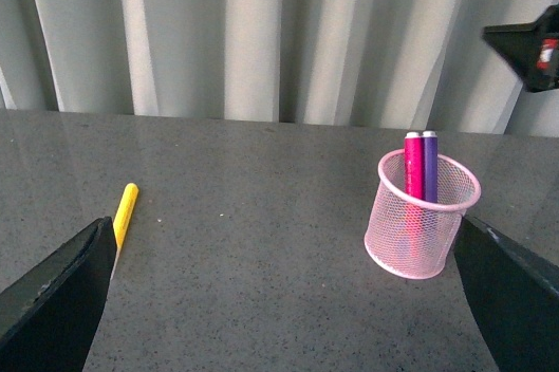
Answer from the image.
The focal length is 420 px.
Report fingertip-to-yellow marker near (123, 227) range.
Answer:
371 mm
